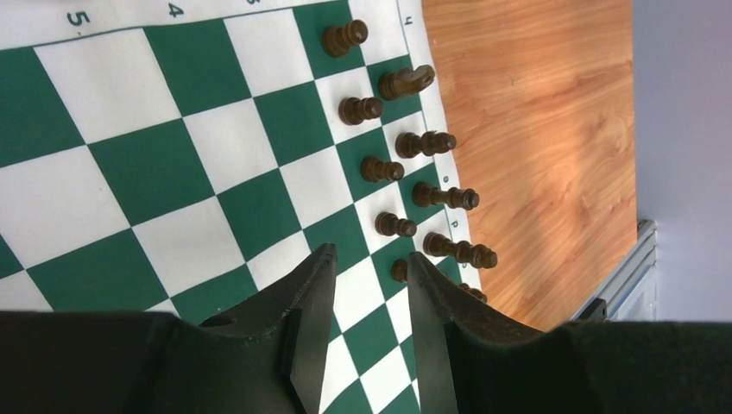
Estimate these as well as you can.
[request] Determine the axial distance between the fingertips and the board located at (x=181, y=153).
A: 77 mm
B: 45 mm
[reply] B
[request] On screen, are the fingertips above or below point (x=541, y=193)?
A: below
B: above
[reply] A
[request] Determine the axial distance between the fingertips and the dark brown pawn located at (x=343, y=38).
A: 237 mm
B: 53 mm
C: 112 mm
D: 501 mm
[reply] C
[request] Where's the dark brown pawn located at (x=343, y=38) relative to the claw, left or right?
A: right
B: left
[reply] B
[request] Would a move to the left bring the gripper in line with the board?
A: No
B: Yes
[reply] B
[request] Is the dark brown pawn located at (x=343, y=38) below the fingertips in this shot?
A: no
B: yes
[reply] A
